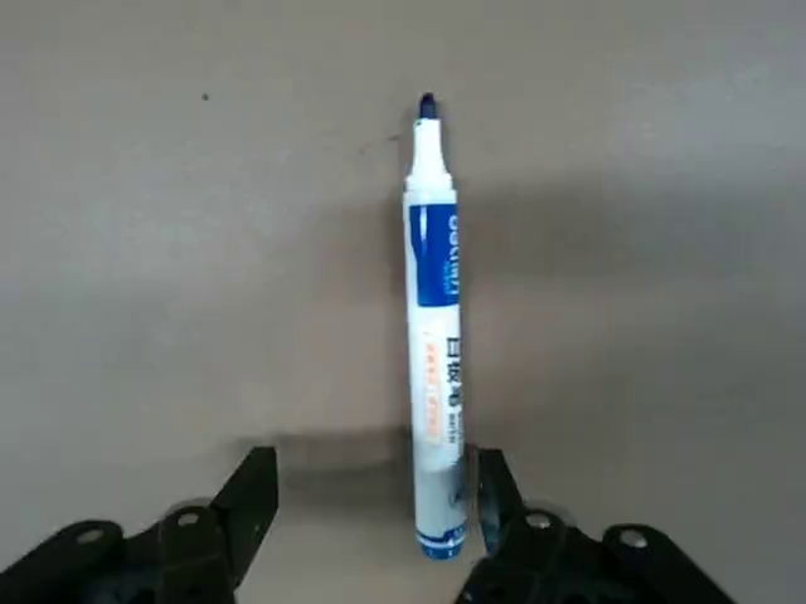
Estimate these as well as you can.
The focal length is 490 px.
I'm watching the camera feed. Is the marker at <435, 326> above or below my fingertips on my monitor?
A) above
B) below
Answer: A
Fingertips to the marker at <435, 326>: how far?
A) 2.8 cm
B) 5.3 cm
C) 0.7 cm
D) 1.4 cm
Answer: B
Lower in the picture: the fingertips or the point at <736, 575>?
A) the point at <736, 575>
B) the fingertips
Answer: A
